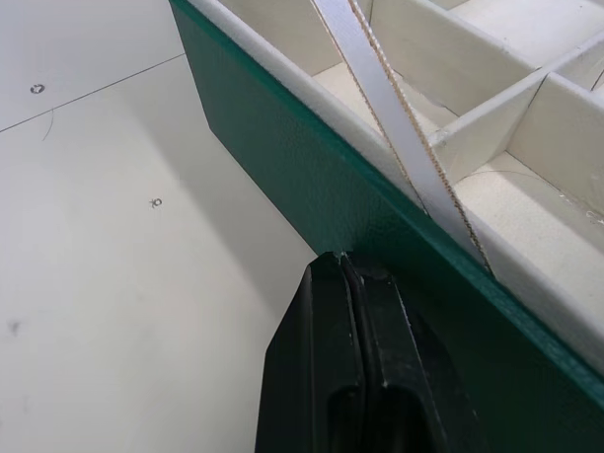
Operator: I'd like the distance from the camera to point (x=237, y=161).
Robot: 16.5cm
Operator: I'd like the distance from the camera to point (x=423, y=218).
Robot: 7.4cm
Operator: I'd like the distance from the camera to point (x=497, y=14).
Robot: 21.3cm
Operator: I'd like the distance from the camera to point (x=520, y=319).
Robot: 6.7cm
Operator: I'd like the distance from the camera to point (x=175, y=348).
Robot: 12.6cm
